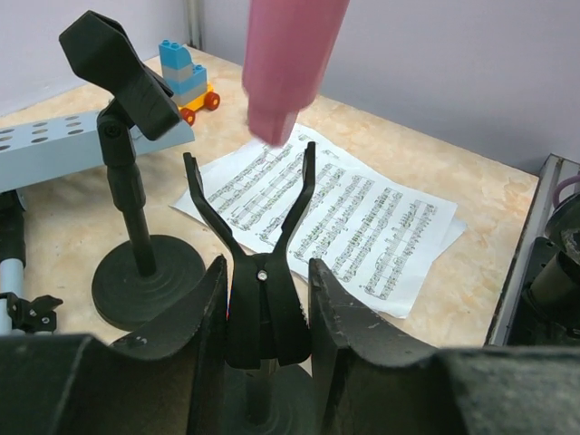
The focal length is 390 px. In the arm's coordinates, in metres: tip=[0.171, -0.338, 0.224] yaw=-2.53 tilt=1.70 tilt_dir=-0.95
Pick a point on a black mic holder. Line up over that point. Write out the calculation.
Black mic holder: at (264, 272)
Going straight down, the gripper lands at: (271, 268)
Offset right in the picture ≈ -0.004 m
Offset up in the picture ≈ -0.012 m
Picture right, in the arm's axes = (cos(yaw), sin(yaw)) = (cos(-2.53), sin(-2.53)) = (-0.819, -0.574)
Picture up, in the arm's axes = (-sin(yaw), cos(yaw)) = (0.574, -0.819)
Move = offset right · picture right + offset up · picture up = -0.004 · (-0.819, -0.574) + (-0.012) · (0.574, -0.819) = (-0.004, 0.012) m
Goal = tip + move = (0.171, -0.338) + (-0.004, 0.012) = (0.167, -0.326) m
Distance to move = √((-0.004)² + 0.012²) = 0.013 m
Lined up to begin with (within 0.02 m)? 0.013 < 0.02, so yes
